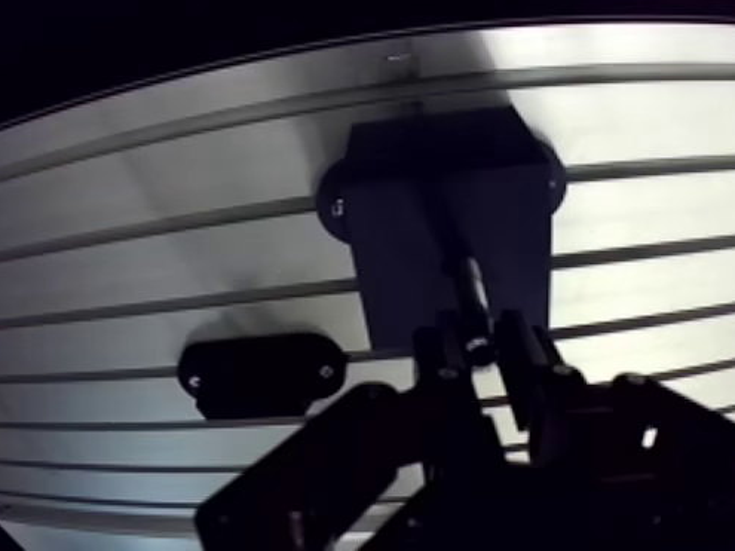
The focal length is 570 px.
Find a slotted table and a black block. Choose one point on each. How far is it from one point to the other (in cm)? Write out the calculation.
Slotted table: at (717, 110), depth ≈ 23.9 cm
Black block: at (400, 186), depth ≈ 19.4 cm
Offset in the image plane ≈ 17.0 cm
Depth offset = 23.9 - 19.4 = 4.5 cm
Total distance = √(offset in the image plane² + depth offset²) = √(17.0² + 4.5²) = 17.6 cm
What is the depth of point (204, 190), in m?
0.27
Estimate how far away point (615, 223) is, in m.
0.28
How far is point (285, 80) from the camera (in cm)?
24.0
